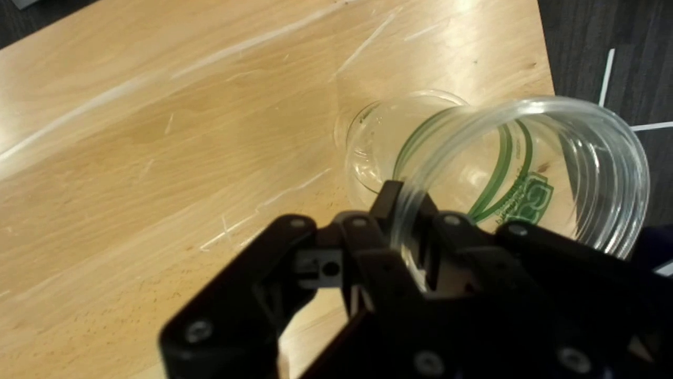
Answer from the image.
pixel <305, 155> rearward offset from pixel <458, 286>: 23.2 centimeters
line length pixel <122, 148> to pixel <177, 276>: 12.4 centimeters
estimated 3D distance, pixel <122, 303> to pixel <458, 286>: 34.7 centimeters
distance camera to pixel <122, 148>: 30.8 centimeters
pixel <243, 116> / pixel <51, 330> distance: 26.2 centimeters
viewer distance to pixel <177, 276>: 35.4 centimeters
